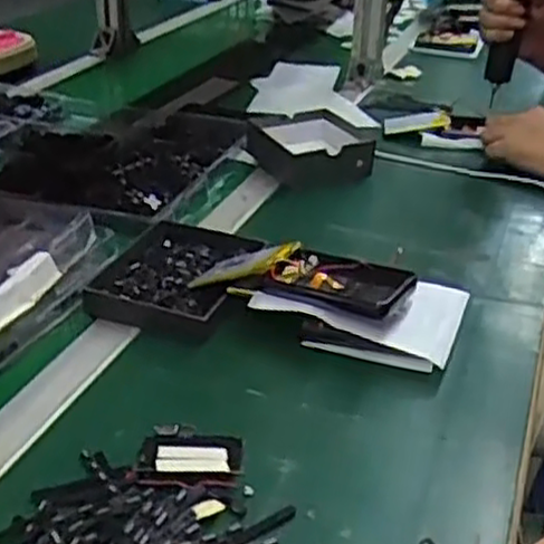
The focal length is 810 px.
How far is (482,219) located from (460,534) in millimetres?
450

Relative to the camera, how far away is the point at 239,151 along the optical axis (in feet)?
3.16

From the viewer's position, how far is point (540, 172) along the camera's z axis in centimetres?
92.5

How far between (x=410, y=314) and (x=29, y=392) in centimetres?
28.9

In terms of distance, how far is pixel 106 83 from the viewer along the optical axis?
138.8 cm

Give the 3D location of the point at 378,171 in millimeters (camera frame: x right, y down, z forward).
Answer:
(127, -121, 976)

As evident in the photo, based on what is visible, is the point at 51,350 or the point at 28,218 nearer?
the point at 51,350

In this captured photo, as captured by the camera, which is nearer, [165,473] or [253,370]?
[165,473]

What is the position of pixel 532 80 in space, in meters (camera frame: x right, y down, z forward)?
(0.363, -0.267, 1.141)

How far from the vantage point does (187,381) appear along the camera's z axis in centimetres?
57.5

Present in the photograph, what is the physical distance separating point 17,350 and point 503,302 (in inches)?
15.93

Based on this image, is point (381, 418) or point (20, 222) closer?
point (381, 418)

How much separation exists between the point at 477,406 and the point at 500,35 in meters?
0.63

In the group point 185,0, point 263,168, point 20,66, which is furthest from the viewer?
point 185,0

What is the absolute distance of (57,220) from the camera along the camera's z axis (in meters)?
0.73

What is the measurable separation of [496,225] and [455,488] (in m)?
0.40

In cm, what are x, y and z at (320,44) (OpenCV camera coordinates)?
(9.4, -44.8, 158.9)

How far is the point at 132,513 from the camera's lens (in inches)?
17.60

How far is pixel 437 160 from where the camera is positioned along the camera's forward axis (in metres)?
0.99

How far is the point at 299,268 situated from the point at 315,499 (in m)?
0.22

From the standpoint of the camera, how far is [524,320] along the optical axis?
2.222 ft

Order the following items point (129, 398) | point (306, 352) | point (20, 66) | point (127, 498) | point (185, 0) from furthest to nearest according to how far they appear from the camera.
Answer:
point (185, 0) → point (20, 66) → point (306, 352) → point (129, 398) → point (127, 498)

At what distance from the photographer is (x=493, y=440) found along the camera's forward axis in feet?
1.77
